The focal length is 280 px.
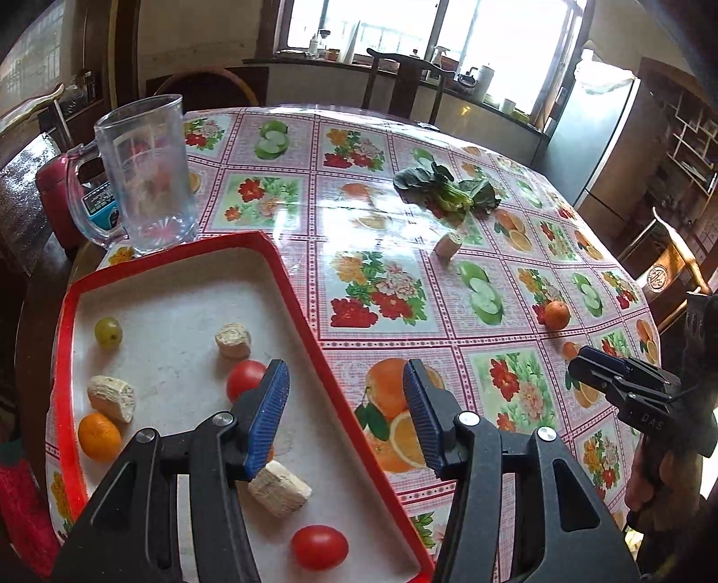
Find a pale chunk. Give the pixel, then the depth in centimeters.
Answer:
(448, 244), 28.6 centimeters

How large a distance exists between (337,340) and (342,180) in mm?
231

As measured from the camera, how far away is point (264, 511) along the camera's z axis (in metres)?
0.13

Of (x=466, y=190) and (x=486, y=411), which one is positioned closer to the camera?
(x=486, y=411)

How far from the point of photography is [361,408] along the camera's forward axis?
185mm

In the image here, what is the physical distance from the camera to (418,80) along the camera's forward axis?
1.06 metres

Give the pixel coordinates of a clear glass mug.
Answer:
(148, 175)

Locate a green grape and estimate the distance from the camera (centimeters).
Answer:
(108,332), 15.4 centimeters

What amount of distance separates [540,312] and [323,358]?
28.0 centimetres

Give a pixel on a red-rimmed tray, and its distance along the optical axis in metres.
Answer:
[187, 299], 0.208 metres

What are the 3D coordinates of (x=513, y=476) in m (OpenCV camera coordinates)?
(0.139, 0.150, 0.159)

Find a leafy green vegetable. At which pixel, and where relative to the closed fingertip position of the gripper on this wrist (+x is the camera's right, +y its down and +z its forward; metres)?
(444, 189), offset (0.141, -0.184, 0.224)

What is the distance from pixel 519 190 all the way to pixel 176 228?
57.9 centimetres

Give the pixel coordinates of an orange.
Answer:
(557, 315)

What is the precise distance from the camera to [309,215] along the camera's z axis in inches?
11.98

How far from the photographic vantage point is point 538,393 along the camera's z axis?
0.21 metres

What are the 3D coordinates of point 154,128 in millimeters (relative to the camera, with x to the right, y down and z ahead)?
(-145, -126, 143)

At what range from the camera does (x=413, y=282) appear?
0.887ft

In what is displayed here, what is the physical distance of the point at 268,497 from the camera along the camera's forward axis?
0.383 feet

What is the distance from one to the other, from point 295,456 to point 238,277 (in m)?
0.15

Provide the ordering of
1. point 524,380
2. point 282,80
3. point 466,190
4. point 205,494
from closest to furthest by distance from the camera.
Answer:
point 205,494
point 524,380
point 466,190
point 282,80

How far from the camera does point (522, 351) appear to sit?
0.788 feet
